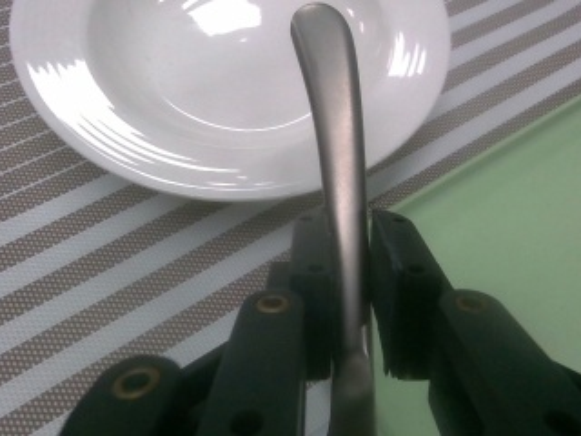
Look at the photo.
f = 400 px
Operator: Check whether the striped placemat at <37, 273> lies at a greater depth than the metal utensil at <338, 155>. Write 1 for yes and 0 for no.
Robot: 1
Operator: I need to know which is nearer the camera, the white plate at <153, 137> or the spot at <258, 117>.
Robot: white plate at <153, 137>
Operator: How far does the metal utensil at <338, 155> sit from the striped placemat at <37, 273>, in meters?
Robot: 0.151
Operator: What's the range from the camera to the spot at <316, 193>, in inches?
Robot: 7.9
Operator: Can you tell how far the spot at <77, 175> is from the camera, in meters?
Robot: 0.197
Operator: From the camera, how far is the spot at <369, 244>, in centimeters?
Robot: 9.6
